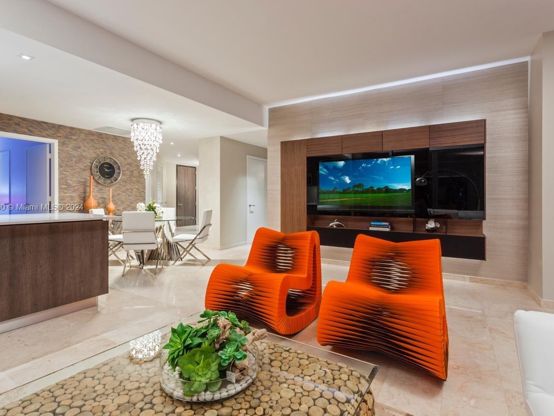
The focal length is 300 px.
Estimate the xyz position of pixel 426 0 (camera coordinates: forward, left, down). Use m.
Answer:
(2.63, -1.31, -1.82)

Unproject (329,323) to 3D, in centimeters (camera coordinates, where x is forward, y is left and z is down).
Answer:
(203, -36, 78)

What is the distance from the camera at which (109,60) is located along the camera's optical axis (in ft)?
10.1

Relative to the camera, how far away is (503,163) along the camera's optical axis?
3.77 m

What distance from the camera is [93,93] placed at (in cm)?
381

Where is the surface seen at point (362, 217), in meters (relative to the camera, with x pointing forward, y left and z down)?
(4.73, -1.35, 0.15)

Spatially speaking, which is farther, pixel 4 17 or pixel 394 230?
pixel 394 230

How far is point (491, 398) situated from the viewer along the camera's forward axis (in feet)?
5.44

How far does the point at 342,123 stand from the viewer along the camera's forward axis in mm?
4868

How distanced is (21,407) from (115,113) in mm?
4556

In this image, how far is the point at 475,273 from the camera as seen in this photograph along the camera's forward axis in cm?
402

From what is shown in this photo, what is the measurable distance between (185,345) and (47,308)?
2280 mm

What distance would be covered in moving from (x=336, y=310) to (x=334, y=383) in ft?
2.67

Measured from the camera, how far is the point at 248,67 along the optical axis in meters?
3.92

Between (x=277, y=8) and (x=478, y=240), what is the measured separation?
11.4 feet

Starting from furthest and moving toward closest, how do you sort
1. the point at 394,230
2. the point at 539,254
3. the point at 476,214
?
the point at 394,230 > the point at 476,214 > the point at 539,254

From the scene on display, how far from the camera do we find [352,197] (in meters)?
4.65

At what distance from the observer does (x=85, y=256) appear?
2982 mm

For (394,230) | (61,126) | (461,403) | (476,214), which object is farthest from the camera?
(61,126)

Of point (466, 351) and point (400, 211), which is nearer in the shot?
point (466, 351)

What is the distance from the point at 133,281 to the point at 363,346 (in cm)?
323

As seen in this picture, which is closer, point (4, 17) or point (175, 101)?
point (4, 17)

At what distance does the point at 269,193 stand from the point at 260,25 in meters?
3.06
